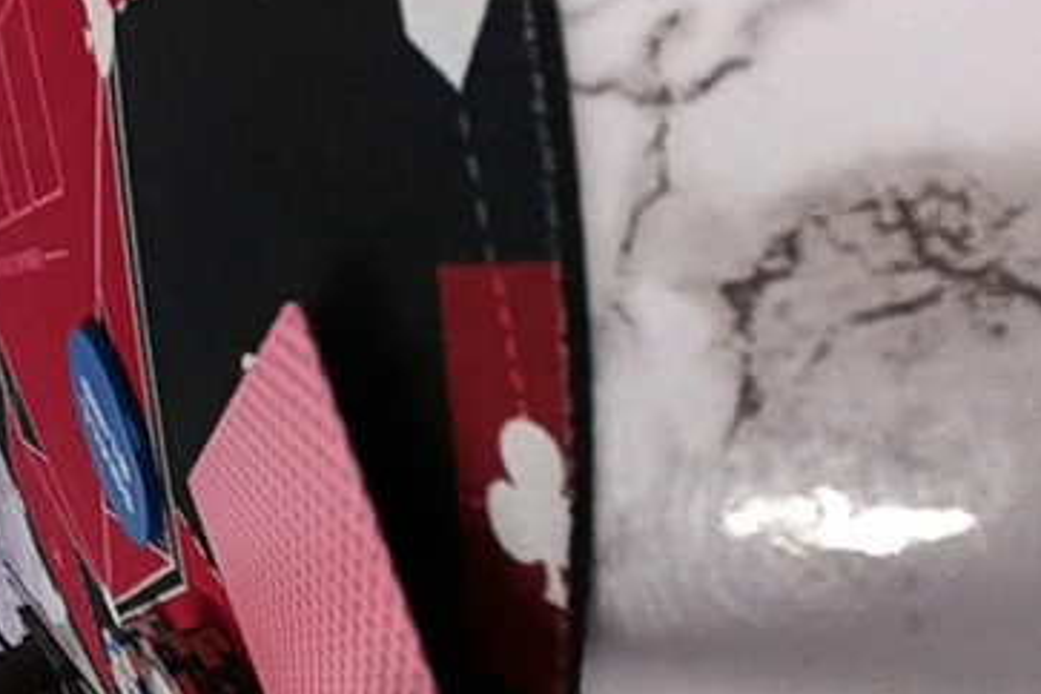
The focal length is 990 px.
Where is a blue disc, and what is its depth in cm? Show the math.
Position in the image: (110, 411)
Endpoints: (81, 329), (153, 544)
Size in the image = sqrt((153 - 81)**2 + (544 - 329)**2) = 227 px
Physical size ~ 4.6 cm
Depth = focal length * physical size / size in the image = 990 * 4.6 / 227 = 20.1 cm
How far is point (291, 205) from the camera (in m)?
0.104
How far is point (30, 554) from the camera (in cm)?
54.2
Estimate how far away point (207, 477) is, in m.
0.145
